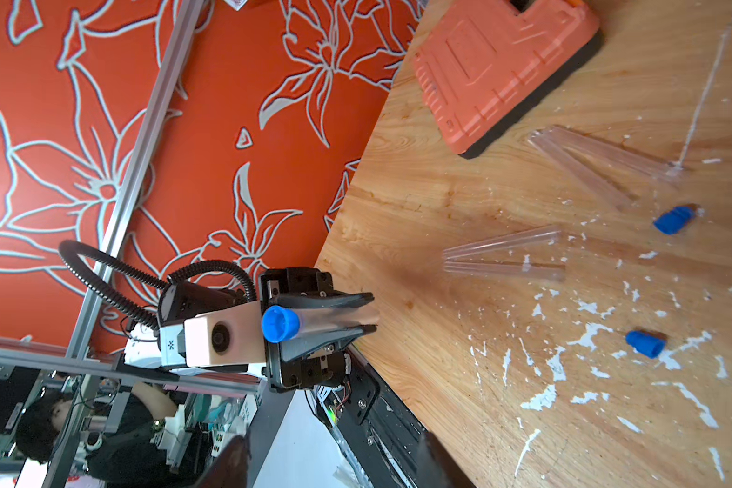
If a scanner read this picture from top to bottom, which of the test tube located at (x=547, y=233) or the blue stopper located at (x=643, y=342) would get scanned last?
the blue stopper
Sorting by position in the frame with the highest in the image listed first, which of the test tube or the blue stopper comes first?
the test tube
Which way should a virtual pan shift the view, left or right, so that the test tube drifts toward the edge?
left
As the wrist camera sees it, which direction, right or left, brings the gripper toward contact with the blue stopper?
right
